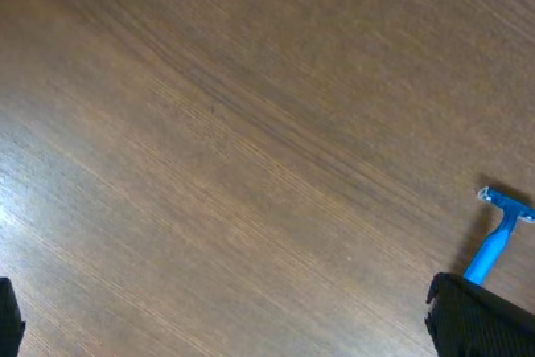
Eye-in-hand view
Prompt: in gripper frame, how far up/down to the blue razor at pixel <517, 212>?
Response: You'd move 10.5 centimetres down.

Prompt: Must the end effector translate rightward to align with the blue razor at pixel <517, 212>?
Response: Yes.

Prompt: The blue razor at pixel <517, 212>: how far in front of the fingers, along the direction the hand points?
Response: Estimated 18.5 centimetres.

